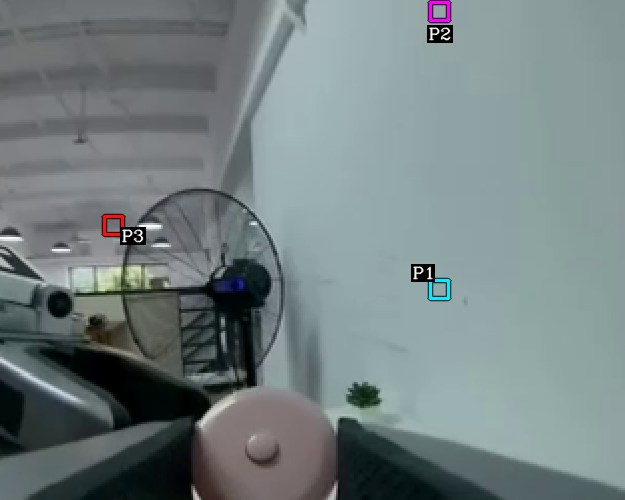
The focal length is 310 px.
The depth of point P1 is 55 centimeters.
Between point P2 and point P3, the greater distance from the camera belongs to point P3.
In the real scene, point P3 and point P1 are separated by 509 centimeters, point to point.
